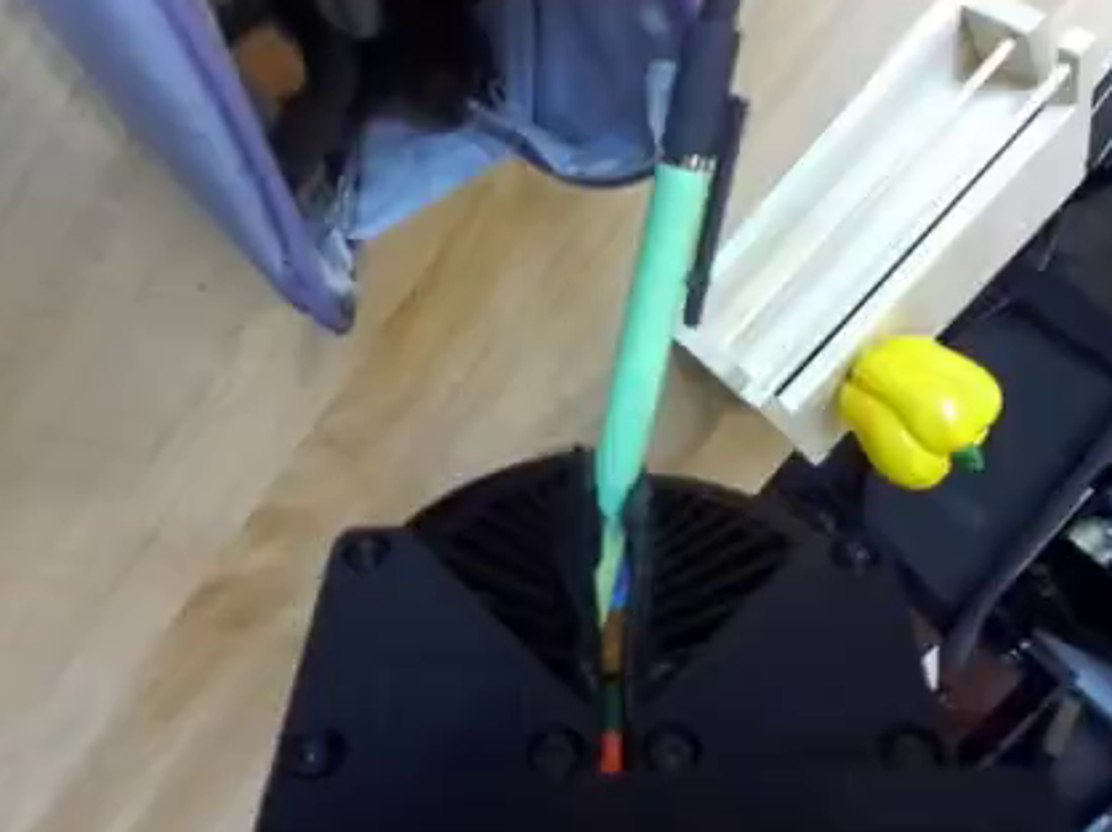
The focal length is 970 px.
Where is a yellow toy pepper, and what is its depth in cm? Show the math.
Position in the image: (921, 405)
Endpoints: (844, 377), (982, 446)
Apparent size = √((982 − 844)² + (446 − 377)²) = 154 px
Physical size ≈ 6.1 cm
Depth = focal length × physical size / apparent size = 970 × 6.1 / 154 = 38.4 cm
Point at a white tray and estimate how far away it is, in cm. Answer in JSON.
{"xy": [908, 203], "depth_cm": 40.6}
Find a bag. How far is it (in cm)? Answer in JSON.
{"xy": [195, 123], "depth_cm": 15.8}
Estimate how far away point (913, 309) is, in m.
0.42
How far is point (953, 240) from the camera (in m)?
0.40
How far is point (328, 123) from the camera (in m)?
0.22
